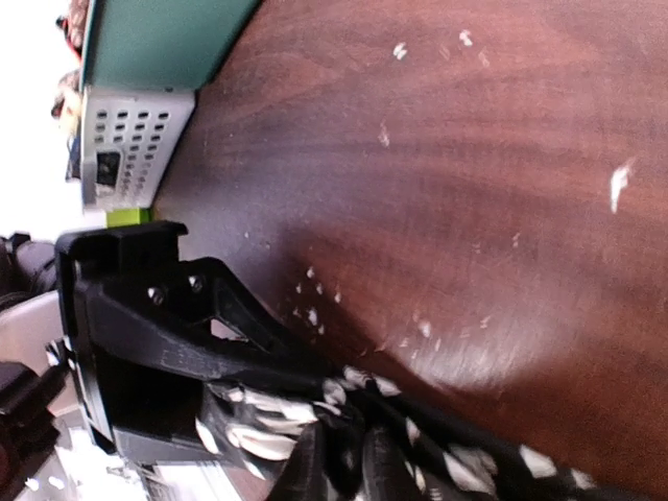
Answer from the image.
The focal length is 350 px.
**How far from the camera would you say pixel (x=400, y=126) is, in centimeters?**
Approximately 8.9 cm.

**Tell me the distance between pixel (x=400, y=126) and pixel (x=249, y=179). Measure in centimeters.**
Approximately 9.2 cm.

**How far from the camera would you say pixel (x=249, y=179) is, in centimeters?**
Approximately 16.0 cm.

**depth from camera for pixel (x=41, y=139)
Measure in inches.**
Approximately 19.9 in.

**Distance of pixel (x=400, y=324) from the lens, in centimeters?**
Approximately 9.2 cm.

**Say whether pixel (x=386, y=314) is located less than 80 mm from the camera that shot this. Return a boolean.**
False

